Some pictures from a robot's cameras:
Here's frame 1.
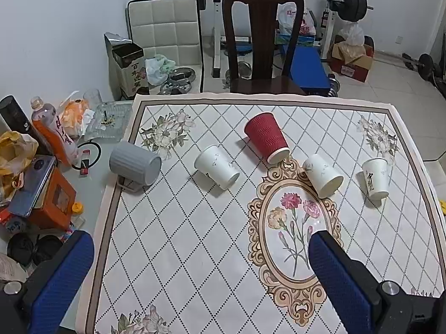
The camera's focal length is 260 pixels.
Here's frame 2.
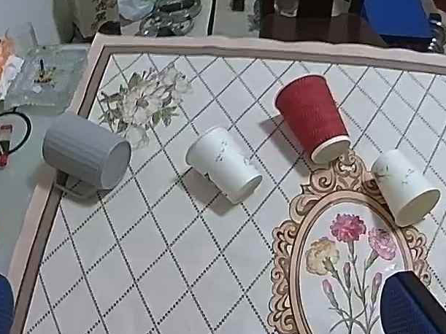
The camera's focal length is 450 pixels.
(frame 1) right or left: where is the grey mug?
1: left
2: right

1

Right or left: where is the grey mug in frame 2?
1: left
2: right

1

